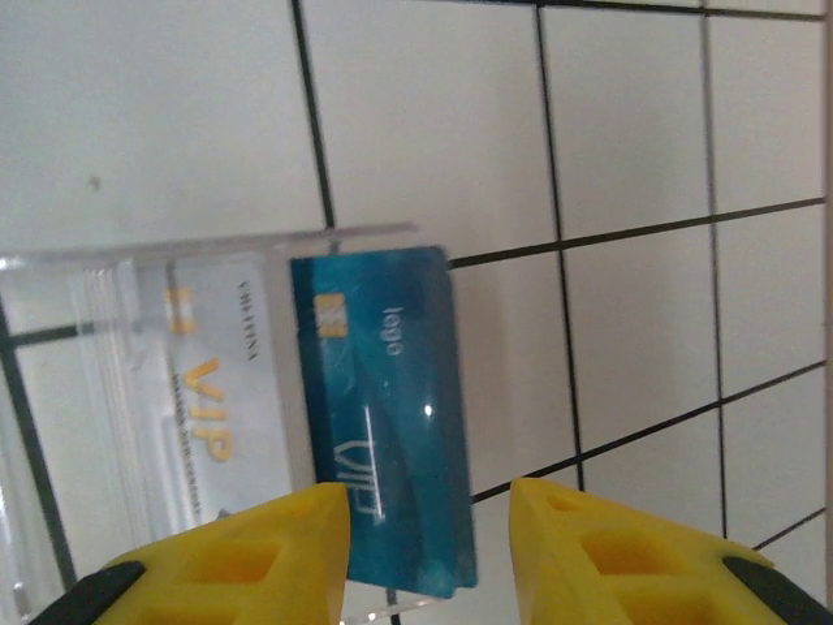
Suppose a detector swapped the horizontal pixel positions of the blue credit card seen at x=385, y=418 and the white VIP card seen at x=210, y=391, with x growing rightward. Would the x-value it gives the white VIP card seen at x=210, y=391 be too large or too small?

too large

To blur out the white VIP card seen at x=210, y=391 for privacy, which half of the image should I blur, left or right?

left

